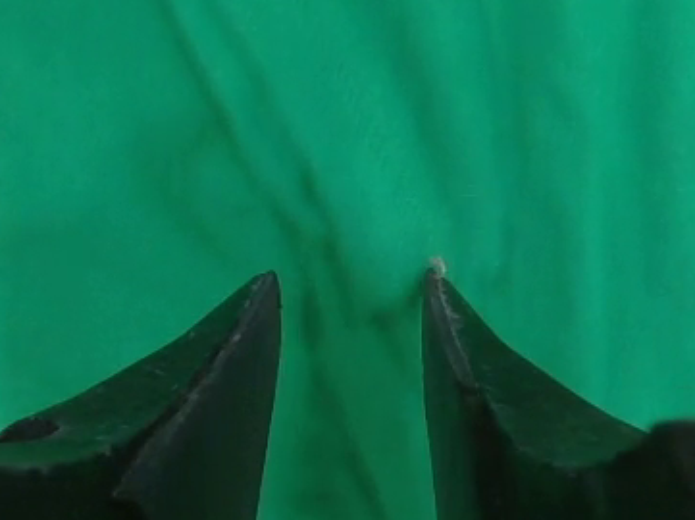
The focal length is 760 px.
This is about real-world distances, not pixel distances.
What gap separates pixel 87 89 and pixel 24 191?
1.01 inches

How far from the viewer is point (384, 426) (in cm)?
18.5

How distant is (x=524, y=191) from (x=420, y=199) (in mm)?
27

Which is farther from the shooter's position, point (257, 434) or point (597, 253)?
point (597, 253)

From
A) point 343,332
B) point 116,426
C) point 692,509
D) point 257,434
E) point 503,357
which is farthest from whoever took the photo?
point 343,332

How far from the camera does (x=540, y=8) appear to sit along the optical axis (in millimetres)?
170

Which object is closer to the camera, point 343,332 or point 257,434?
point 257,434

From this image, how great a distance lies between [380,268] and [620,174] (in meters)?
0.065

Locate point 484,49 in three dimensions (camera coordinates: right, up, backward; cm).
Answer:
(3.1, 4.8, -17.0)

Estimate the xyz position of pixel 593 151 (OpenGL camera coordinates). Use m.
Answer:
(0.060, 0.026, -0.180)

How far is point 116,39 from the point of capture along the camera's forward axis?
159 millimetres

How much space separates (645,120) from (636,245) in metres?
0.031

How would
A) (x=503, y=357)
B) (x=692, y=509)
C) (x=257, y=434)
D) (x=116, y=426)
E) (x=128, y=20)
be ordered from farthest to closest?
(x=128, y=20) > (x=257, y=434) > (x=503, y=357) > (x=116, y=426) > (x=692, y=509)

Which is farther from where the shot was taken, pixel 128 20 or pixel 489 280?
pixel 489 280

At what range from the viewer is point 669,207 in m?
0.188

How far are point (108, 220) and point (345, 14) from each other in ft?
0.225

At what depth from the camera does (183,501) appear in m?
0.085

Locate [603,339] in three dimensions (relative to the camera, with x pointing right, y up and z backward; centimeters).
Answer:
(6.5, -2.0, -19.1)

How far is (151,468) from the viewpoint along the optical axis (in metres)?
0.073

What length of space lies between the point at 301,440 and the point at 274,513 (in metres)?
0.020

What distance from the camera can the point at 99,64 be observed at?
0.524ft

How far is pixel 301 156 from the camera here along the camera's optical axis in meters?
0.166

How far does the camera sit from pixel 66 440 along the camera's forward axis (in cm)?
7.5
